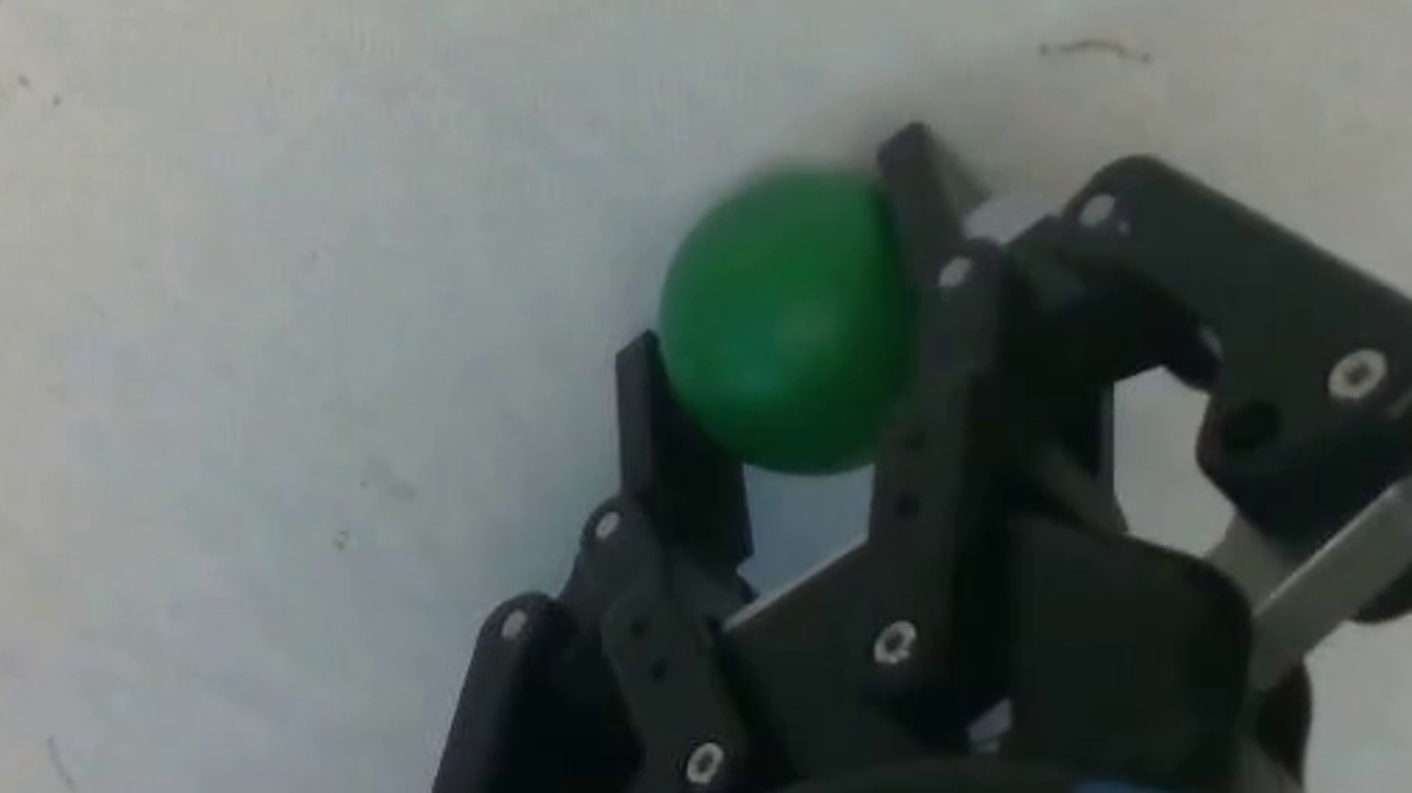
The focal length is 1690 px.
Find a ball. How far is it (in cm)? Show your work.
Location: (789, 324)
Endpoints: (786, 171), (786, 471)
Span in the image = 471 - 171 = 300 px
Physical span ≈ 4.4 cm
Distance = focal length × physical span / span in the image = 1690 × 4.4 / 300 = 24.8 cm
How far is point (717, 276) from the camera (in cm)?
23.7
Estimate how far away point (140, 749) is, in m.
0.333
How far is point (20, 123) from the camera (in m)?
0.247
